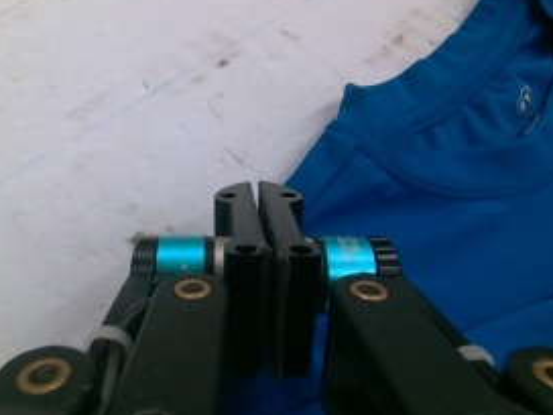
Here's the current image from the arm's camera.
1. Kindly provide the distance between the spot at pixel (x=163, y=41) and the spot at pixel (x=515, y=190). Use cm.
approx. 12.9 cm
2. Which is closer to the camera if you compare the spot at pixel (x=350, y=29) and the spot at pixel (x=163, y=41)?
the spot at pixel (x=163, y=41)
3. From the camera, how far is the spot at pixel (x=405, y=340)? Use cm.
approx. 6.5 cm
4. How far apart, point to point, are the spot at pixel (x=346, y=196) and the spot at pixel (x=212, y=135)? Use cm.
approx. 4.8 cm
5. distance from camera to the spot at pixel (x=515, y=190)? Use cm.
approx. 14.9 cm
6. Camera-to-spot at pixel (x=346, y=196) range? Use cm.
approx. 12.8 cm
7. Depth of the spot at pixel (x=326, y=230) from the viewer? Use cm.
approx. 12.3 cm
8. How much distance separates the camera from the spot at pixel (x=212, y=135)? Use cm.
approx. 14.3 cm
